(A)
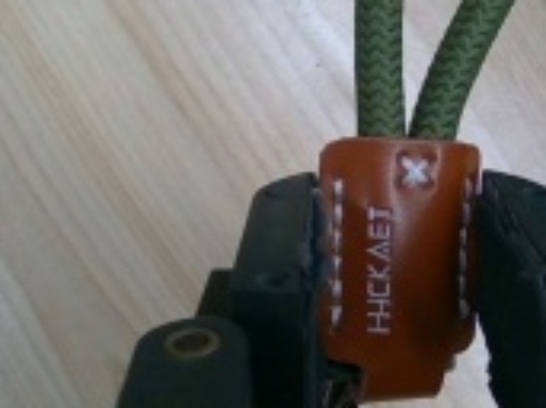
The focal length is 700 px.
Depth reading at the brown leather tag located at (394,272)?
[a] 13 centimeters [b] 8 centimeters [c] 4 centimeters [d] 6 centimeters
[b]
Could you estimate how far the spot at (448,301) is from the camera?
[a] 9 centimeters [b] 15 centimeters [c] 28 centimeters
[a]
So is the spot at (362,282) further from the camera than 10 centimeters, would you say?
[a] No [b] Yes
[a]
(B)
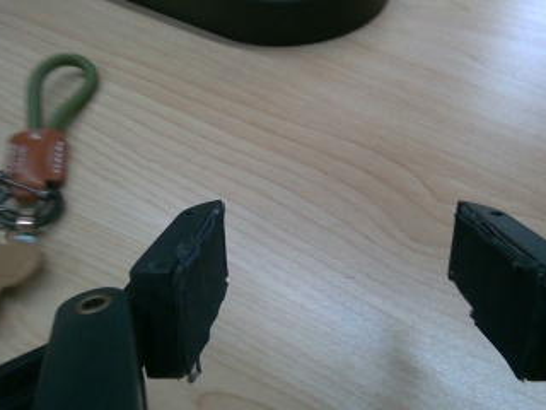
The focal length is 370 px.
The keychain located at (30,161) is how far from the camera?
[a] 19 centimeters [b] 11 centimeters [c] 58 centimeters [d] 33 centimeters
[a]
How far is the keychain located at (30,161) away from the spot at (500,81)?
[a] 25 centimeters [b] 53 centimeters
[a]
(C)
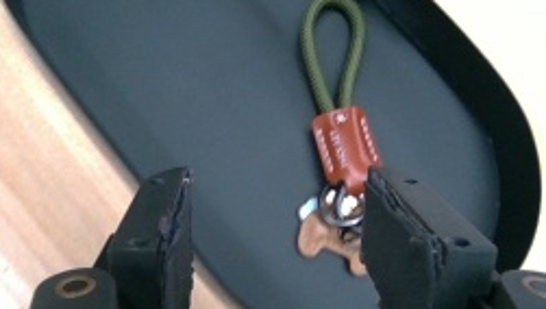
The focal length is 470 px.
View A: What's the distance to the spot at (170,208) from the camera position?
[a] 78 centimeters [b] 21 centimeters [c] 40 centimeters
[b]
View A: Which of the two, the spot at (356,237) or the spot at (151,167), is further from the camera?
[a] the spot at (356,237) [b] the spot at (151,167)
[b]
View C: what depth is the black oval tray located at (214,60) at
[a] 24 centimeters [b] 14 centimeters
[a]
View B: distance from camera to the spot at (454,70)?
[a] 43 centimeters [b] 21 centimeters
[b]
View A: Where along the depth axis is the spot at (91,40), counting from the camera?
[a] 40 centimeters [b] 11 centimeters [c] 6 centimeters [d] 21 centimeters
[d]
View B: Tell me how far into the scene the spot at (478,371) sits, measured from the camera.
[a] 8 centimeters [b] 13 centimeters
[b]
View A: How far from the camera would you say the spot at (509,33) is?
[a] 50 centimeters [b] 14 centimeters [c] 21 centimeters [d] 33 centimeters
[c]
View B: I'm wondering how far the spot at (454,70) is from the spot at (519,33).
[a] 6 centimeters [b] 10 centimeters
[a]
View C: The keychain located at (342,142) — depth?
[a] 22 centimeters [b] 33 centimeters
[a]
